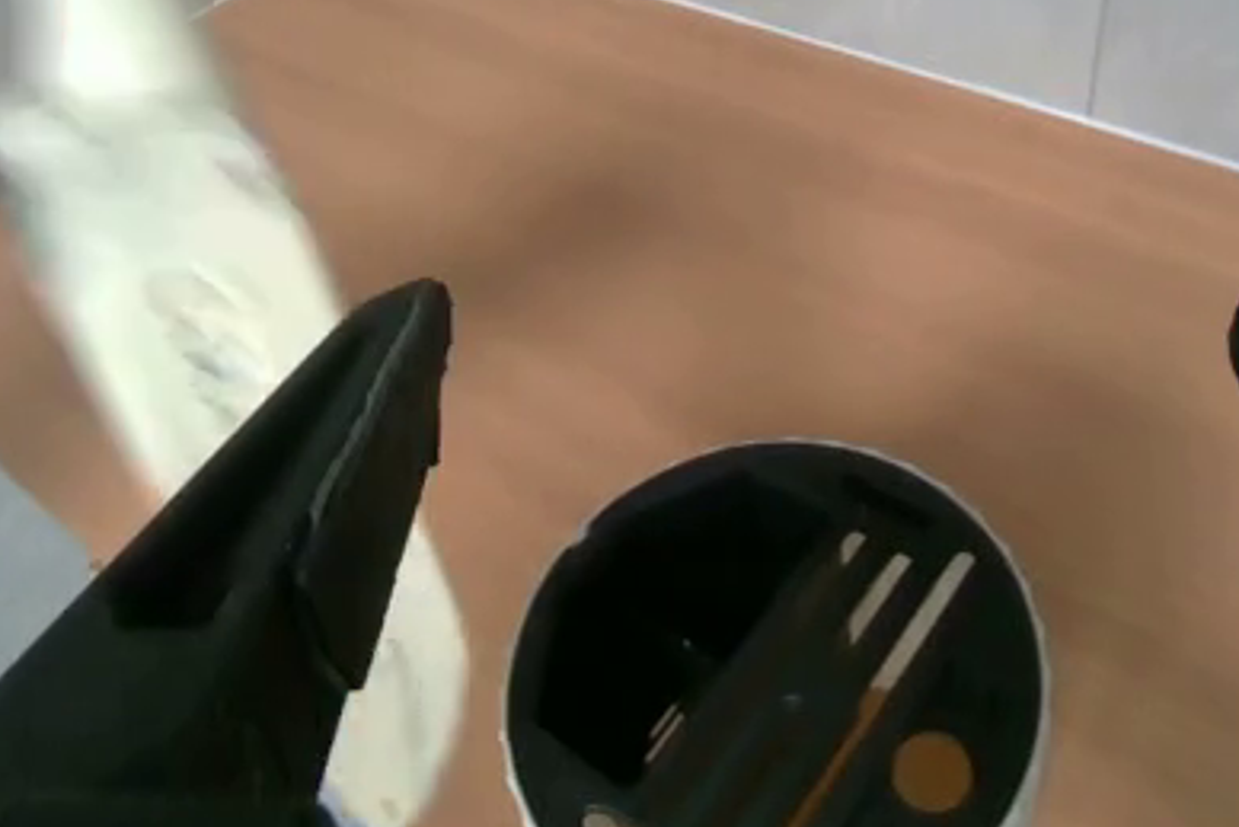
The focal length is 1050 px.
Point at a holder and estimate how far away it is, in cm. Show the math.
Position in the image: (777, 697)
Endpoints: (515, 673), (1042, 673)
Apparent size = 1042 − 515 = 527 px
Physical size ≈ 13.9 cm
Depth = focal length × physical size ÷ apparent size = 1050 × 13.9 ÷ 527 = 27.7 cm
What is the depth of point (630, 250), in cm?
70.4
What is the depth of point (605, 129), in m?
0.808
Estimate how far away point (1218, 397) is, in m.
0.559
